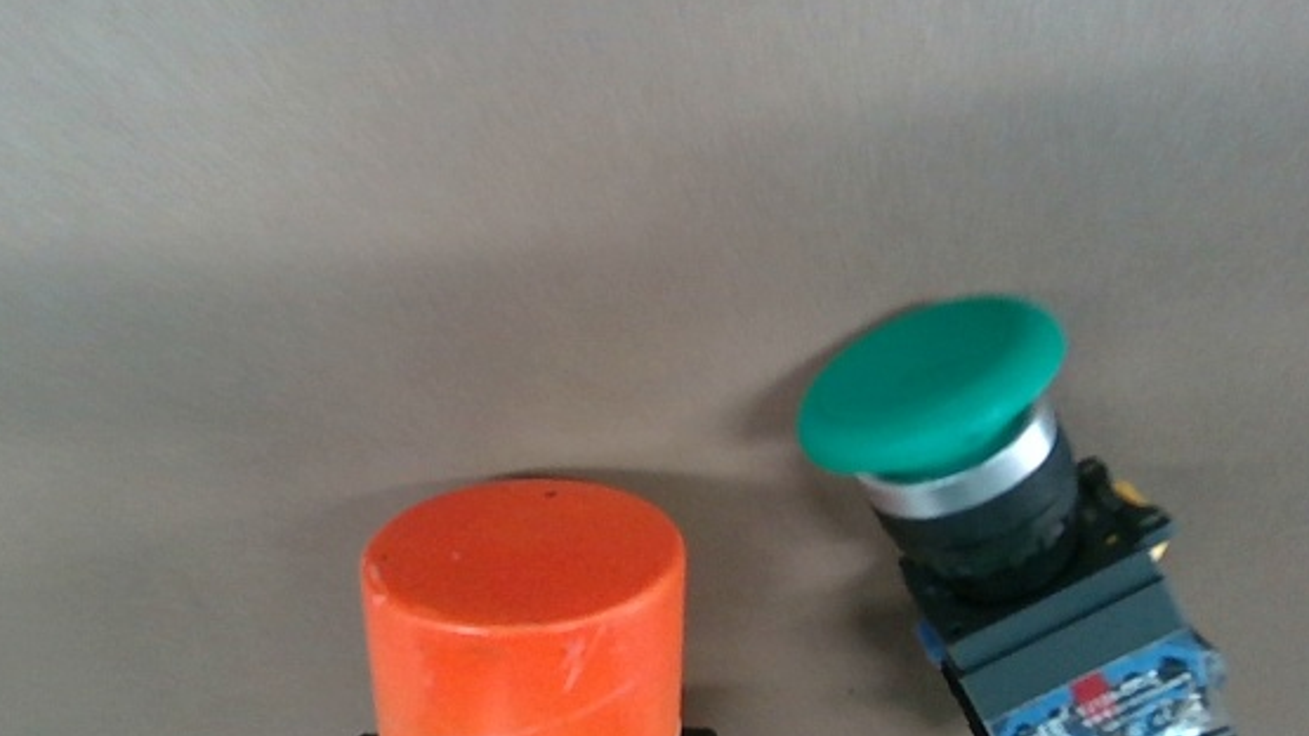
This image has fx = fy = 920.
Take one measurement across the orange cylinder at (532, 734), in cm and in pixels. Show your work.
True size ≈ 4.3 cm
Edges: (380, 734), (678, 734)
Apparent size = 678 - 380 = 298 px
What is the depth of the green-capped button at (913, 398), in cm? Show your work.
True size ≈ 3.9 cm
Edges: (803, 443), (1064, 339)
Apparent size = √((1064 - 803)² + (443 - 339)²) = 281 px
Depth = focal length · true size / apparent size = 920 · 3.9 / 281 = 12.8 cm
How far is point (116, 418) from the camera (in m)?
0.155
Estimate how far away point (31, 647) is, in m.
0.171
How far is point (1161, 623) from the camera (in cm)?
13.2
